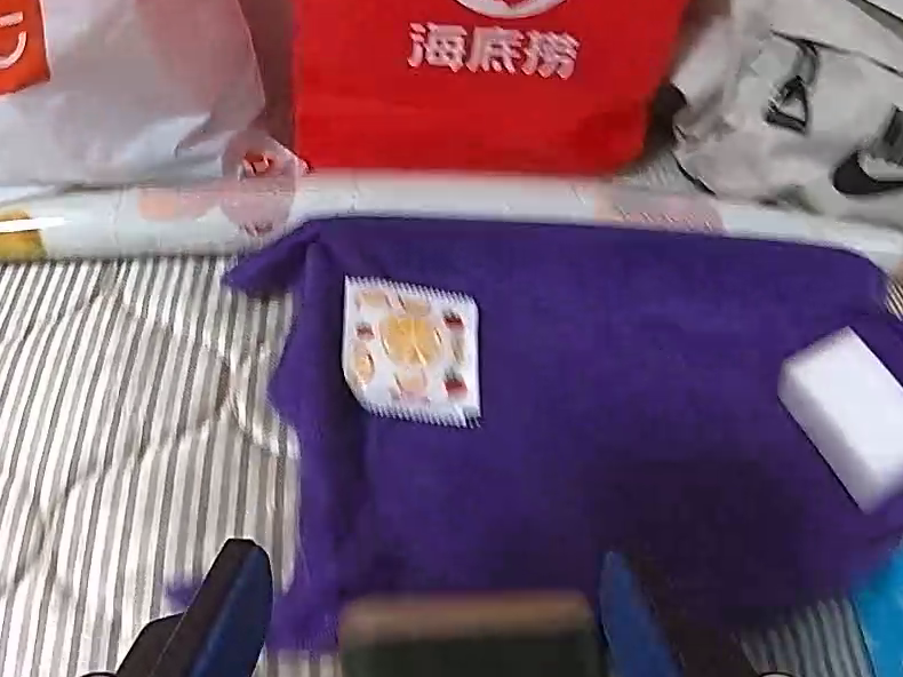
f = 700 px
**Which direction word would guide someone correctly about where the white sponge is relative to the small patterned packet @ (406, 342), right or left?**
right

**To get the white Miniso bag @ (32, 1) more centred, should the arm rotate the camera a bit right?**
no

